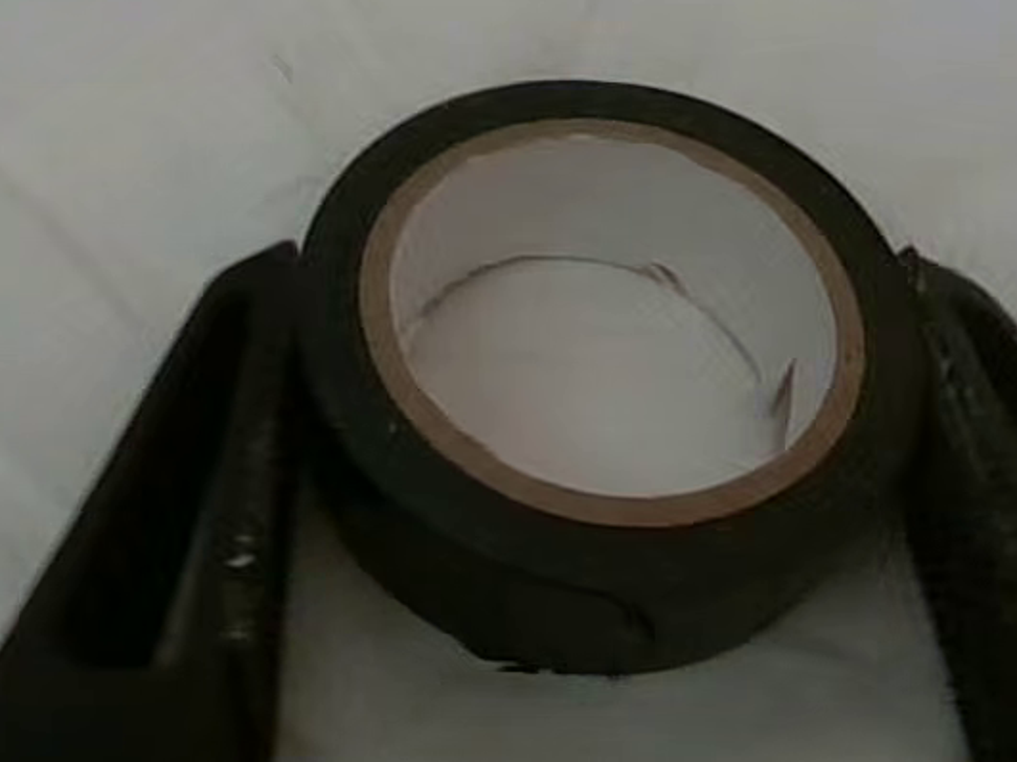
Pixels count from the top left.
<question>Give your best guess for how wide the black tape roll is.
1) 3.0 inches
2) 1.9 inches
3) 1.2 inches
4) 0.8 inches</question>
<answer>2)</answer>
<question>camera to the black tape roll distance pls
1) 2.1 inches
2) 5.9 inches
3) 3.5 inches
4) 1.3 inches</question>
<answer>3)</answer>
